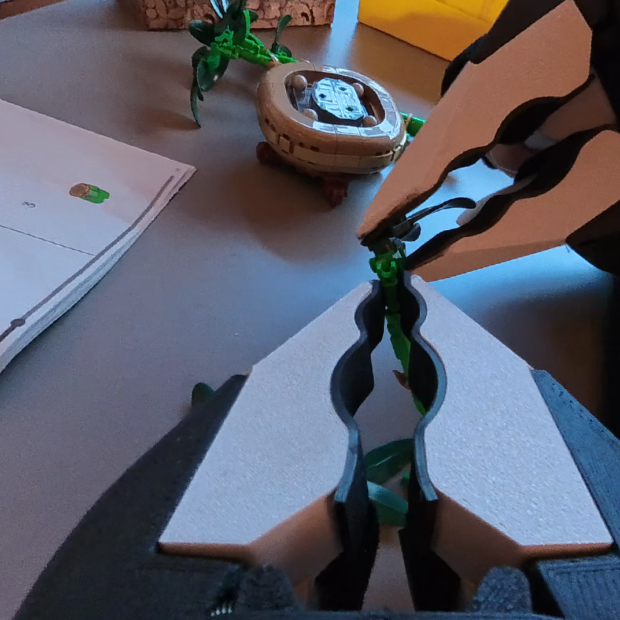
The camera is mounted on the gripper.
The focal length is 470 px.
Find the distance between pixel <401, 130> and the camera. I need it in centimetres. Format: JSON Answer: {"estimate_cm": 31.2}
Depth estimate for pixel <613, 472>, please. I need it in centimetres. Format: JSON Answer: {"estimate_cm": 6.6}
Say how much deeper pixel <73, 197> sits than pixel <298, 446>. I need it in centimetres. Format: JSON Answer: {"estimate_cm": 22.0}
